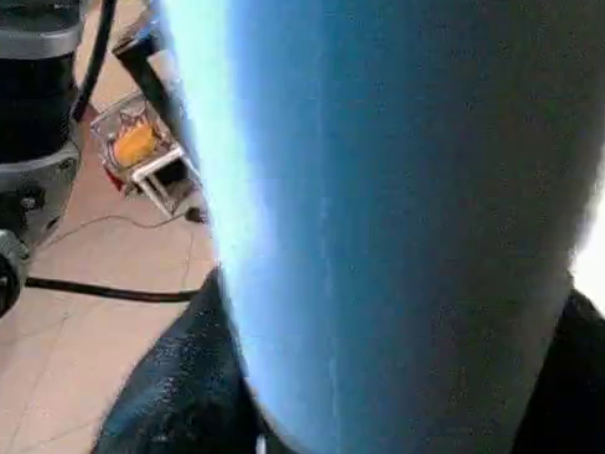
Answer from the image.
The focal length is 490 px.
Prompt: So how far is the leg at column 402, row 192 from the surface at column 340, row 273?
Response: 0.011 m

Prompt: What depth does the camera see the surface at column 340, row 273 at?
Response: 0.049 m

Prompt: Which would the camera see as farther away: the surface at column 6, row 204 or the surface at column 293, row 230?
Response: The surface at column 6, row 204

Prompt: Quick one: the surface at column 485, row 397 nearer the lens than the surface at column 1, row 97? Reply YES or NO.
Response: YES

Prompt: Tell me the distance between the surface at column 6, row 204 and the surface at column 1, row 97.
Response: 0.052 m

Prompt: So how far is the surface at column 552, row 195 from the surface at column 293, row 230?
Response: 0.025 m

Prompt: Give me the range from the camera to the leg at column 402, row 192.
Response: 0.043 m

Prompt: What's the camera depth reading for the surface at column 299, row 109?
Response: 0.041 m

